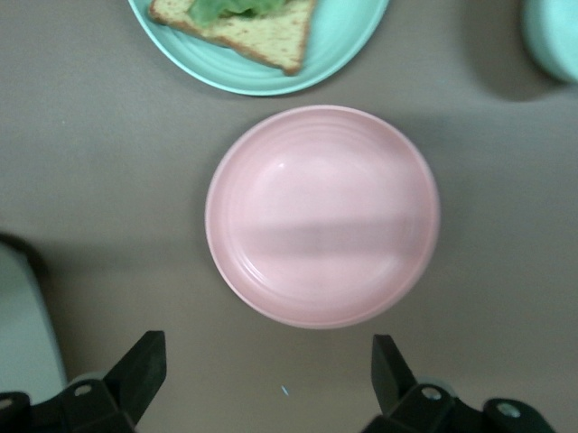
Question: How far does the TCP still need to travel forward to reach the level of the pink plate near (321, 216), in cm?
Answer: 16.4cm

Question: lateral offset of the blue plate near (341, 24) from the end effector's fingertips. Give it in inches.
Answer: Right by 1.9in

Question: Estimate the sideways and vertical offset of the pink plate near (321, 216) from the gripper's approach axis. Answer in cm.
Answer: Right by 3.8cm, then up by 5.1cm

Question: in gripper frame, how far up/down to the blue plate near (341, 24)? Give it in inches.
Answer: Up by 8.1in

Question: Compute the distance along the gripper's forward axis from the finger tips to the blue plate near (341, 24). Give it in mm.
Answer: 127mm

